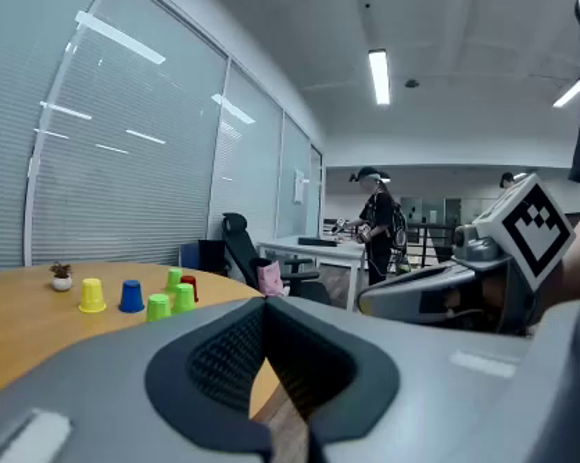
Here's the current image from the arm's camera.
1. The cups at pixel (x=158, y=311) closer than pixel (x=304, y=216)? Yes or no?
yes
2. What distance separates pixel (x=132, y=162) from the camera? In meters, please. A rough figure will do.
0.89 m
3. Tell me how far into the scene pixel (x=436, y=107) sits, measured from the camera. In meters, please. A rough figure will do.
3.47 m
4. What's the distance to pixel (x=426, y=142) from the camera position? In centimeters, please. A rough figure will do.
373 cm
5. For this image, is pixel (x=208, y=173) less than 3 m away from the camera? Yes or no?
yes
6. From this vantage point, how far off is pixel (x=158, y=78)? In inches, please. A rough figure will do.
35 in
